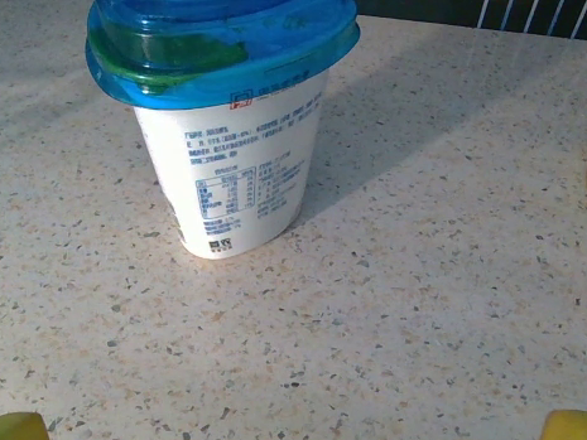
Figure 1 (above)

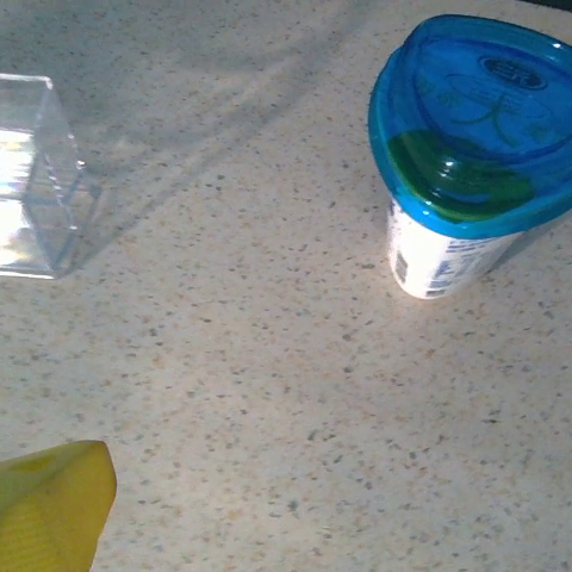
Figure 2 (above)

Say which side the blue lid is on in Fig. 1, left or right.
Left.
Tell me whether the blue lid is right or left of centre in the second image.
Right.
